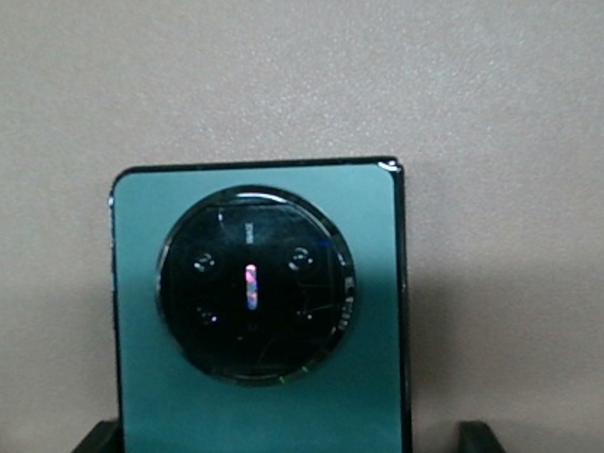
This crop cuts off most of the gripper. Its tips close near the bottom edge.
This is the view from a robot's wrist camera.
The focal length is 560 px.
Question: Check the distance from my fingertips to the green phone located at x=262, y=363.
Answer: About 4.6 centimetres

